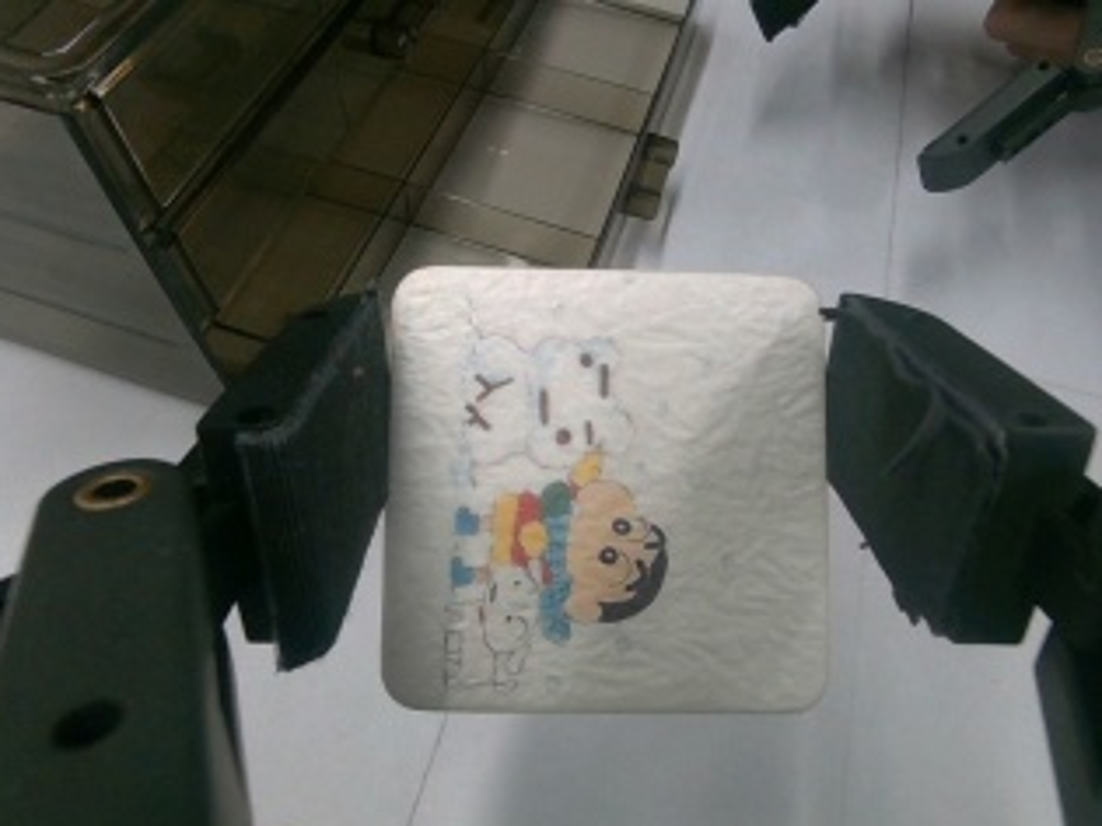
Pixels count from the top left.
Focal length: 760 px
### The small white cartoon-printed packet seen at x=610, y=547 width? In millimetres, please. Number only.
51

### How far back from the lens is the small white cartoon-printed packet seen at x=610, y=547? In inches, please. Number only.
3.5

